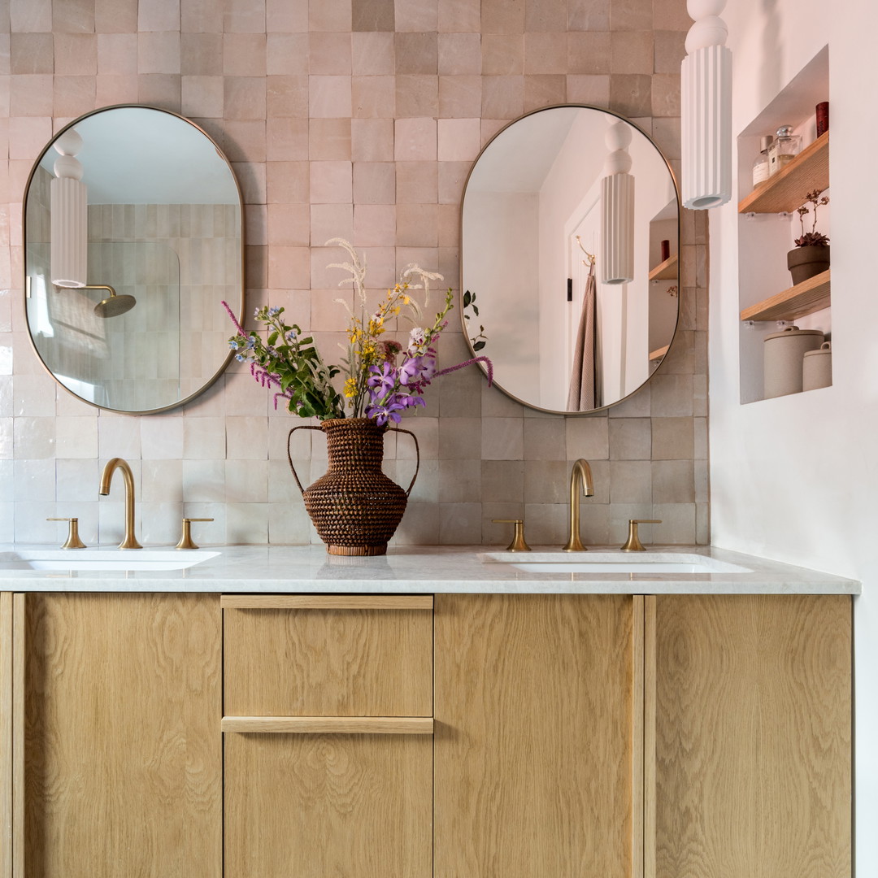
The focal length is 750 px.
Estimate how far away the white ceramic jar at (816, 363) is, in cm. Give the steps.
Endpoints: (824, 342), (824, 388)
True span: about 9.7 cm
Apparent span = 388 - 342 = 46 px
Distance = focal length * true span / apparent span = 750 * 9.7 / 46 = 158.2 cm
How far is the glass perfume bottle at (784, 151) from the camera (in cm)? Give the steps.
Endpoints: (768, 170), (801, 137)
True span: about 10.9 cm
Apparent span = sqrt((801 - 768)^2 + (170 - 137)^2) = 47 px
Distance = focal length * true span / apparent span = 750 * 10.9 / 47 = 173.9 cm
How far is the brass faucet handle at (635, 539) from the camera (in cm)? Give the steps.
Endpoints: (621, 550), (660, 520)
True span: about 13.0 cm
Apparent span = sqrt((660 - 621)^2 + (550 - 520)^2) = 49 px
Distance = focal length * true span / apparent span = 750 * 13.0 / 49 = 199.0 cm
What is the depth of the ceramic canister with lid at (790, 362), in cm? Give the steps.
Endpoints: (792, 325), (792, 394)
True span: about 15.6 cm
Apparent span = 394 - 325 = 69 px
Distance = focal length * true span / apparent span = 750 * 15.6 / 69 = 169.6 cm
